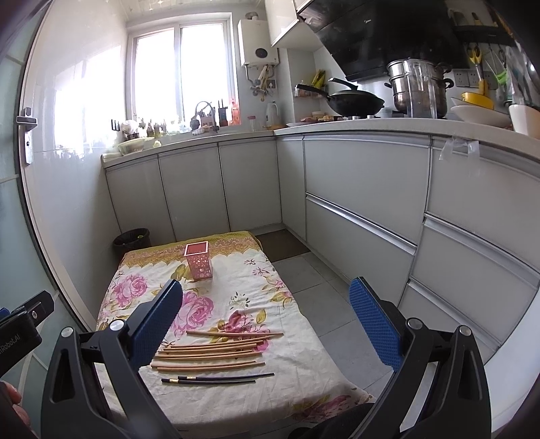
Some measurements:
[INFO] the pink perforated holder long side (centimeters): 12.5
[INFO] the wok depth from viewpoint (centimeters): 86.5
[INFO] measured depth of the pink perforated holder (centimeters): 62.9
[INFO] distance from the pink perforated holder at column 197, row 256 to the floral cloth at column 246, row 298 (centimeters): 20.3
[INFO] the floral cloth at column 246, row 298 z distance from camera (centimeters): 56.4
